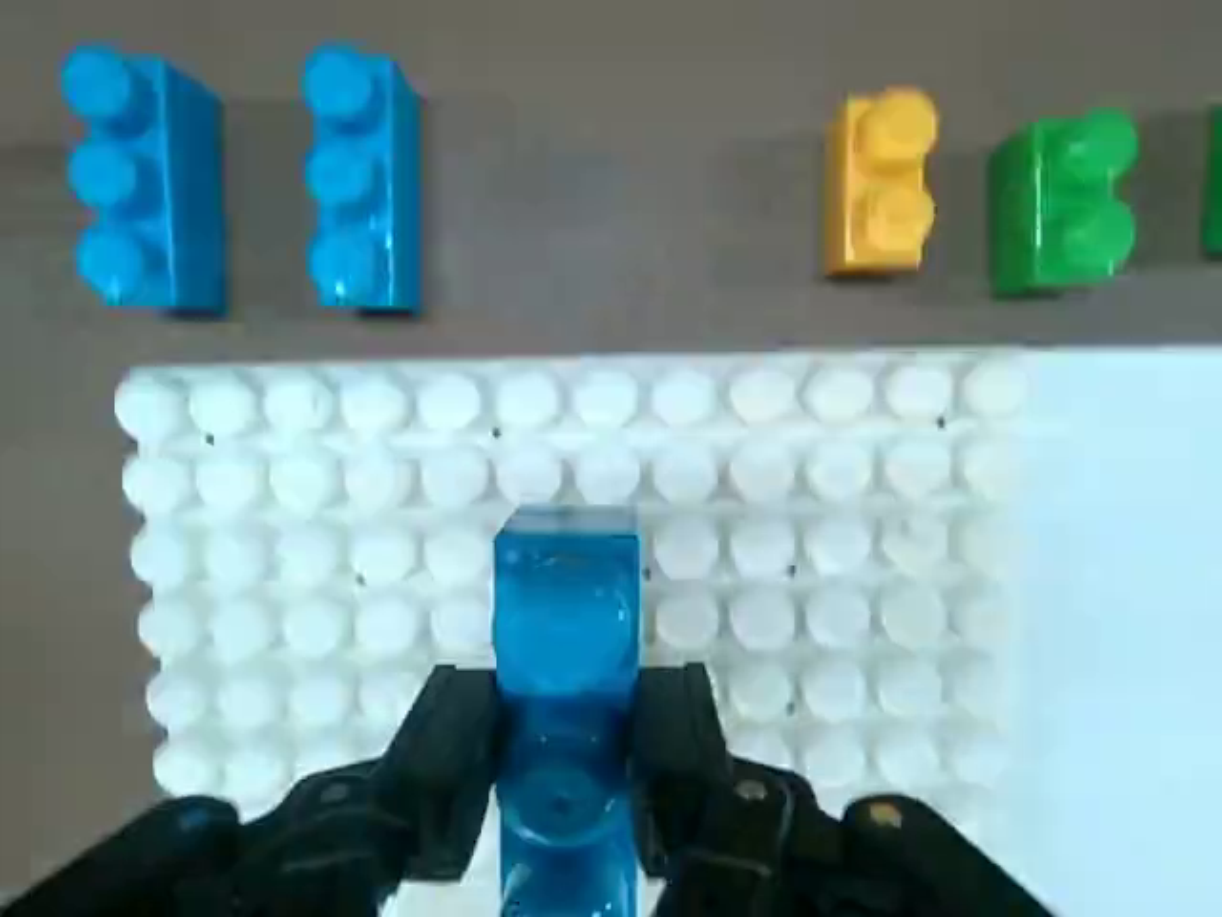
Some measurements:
(1) Report the point-to-point distance between the green block at pixel (1062, 230) and the white baseplate at pixel (821, 495). Give it in meters. Number only.
Solution: 0.136
(2) Is the breadth of the blue block at pixel (146, 167) smaller than 0.03m? Reply YES or NO.
Solution: NO
(3) How long does the blue block at pixel (146, 167) measure from end to end in meters? Number only.
Solution: 0.095
